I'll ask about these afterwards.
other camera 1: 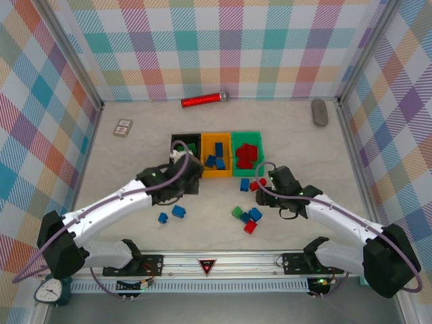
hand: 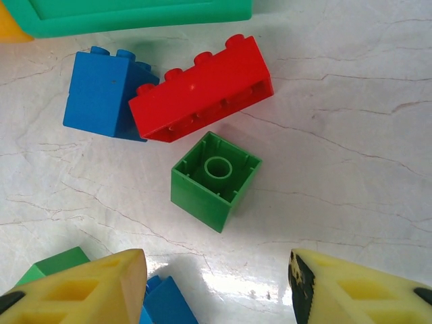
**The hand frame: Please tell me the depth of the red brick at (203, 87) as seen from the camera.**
about 11.3 centimeters

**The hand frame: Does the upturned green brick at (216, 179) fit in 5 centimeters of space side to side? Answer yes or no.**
yes

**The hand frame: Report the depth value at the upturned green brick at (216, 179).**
about 12.0 centimeters

